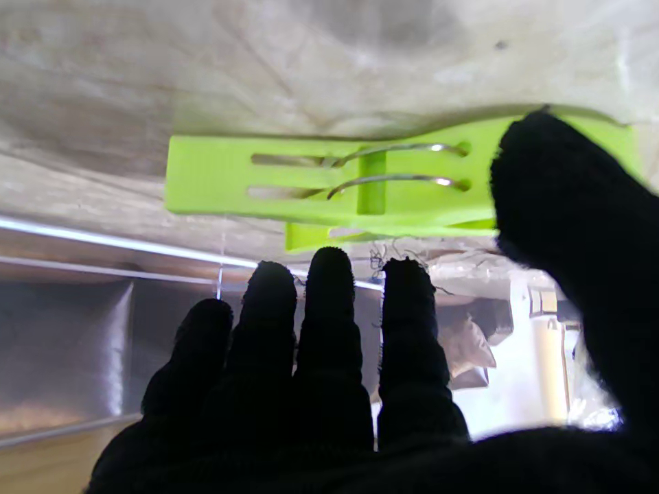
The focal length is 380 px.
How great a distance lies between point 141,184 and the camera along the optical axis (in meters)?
0.181

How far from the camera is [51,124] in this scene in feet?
0.400

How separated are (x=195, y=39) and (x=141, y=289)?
0.508 meters

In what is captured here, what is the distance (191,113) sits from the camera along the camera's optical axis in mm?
115

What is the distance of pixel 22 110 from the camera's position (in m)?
0.112

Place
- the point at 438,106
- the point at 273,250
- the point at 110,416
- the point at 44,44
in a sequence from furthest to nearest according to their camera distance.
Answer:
1. the point at 110,416
2. the point at 273,250
3. the point at 438,106
4. the point at 44,44

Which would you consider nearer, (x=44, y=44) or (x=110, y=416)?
(x=44, y=44)

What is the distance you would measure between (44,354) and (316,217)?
18.65 inches

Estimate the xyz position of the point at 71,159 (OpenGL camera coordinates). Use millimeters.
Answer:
(-110, 37, -150)

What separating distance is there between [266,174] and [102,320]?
466 millimetres

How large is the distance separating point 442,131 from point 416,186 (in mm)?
19

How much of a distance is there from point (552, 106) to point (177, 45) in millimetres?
104

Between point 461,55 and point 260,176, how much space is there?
0.070 meters

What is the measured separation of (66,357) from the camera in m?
0.441

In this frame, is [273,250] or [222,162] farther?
[273,250]

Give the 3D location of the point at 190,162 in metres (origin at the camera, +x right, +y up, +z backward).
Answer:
(-0.049, 0.030, -0.128)

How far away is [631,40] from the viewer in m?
0.087

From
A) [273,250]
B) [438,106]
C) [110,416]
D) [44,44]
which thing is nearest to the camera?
[44,44]

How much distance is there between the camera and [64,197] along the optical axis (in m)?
0.204

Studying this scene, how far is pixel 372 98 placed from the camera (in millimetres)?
108

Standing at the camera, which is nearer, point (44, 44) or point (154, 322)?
point (44, 44)

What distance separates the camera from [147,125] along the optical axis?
0.123 metres

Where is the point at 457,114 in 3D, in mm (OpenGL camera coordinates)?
(39, 40, -117)
